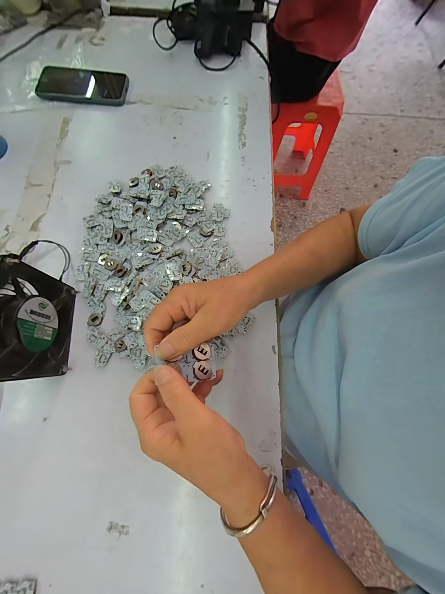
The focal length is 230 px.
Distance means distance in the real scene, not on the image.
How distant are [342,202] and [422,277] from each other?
140.9 cm

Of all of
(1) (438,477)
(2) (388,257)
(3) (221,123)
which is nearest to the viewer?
(1) (438,477)

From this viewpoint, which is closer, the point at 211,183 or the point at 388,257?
the point at 388,257

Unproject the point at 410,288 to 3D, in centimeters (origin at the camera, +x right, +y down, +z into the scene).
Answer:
(16.5, -0.8, 19.8)

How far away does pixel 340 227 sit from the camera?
11.63 inches

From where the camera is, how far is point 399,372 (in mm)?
201

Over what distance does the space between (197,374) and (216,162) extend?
357 mm

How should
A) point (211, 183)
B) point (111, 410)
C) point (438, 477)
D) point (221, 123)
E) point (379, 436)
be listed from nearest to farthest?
1. point (438, 477)
2. point (379, 436)
3. point (111, 410)
4. point (211, 183)
5. point (221, 123)

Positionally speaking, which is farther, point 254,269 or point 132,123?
point 132,123

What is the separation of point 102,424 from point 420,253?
0.403m

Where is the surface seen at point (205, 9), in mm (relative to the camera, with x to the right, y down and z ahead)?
(-32, -532, 419)

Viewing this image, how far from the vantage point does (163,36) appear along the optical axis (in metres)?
0.456

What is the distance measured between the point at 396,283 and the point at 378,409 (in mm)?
115

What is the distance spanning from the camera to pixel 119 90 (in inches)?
16.80

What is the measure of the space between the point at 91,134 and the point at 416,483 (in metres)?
0.623

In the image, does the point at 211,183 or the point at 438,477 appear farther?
the point at 211,183

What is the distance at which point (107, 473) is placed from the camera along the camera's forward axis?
0.271 meters

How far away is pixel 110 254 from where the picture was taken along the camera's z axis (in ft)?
1.113

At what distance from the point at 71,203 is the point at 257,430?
0.444 m

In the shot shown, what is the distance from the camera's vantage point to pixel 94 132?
1.334 feet

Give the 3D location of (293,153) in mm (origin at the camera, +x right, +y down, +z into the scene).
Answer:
(435, -876, 1377)

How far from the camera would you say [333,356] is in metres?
0.267

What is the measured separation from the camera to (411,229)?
0.227 m
